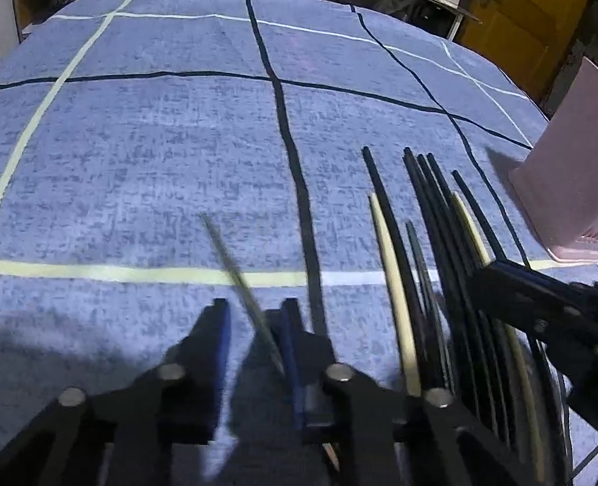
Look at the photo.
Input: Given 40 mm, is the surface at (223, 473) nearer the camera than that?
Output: no
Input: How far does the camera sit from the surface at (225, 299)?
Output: 119 mm
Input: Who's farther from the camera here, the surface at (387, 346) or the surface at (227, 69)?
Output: the surface at (227, 69)
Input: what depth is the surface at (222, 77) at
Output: 212 mm
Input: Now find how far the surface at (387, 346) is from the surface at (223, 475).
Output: 85 mm
